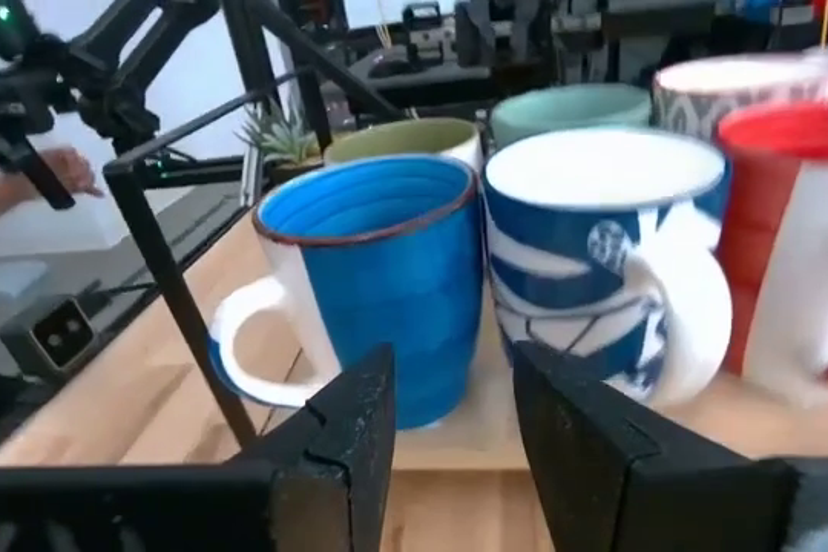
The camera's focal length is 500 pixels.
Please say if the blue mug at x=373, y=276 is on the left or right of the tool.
left
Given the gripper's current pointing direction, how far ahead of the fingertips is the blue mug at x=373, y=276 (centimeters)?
5.6
